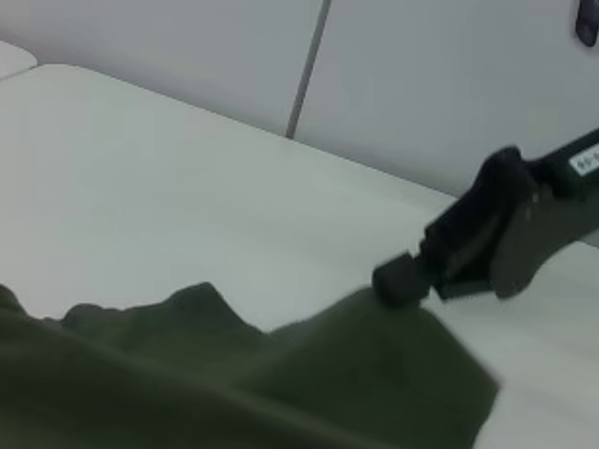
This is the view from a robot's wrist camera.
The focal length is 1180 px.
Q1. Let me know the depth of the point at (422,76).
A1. About 80.1 centimetres from the camera.

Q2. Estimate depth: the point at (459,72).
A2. Close to 79.4 centimetres.

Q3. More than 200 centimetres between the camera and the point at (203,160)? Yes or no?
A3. no

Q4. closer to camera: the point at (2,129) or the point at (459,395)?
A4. the point at (459,395)

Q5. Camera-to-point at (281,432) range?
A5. Close to 44.2 centimetres.

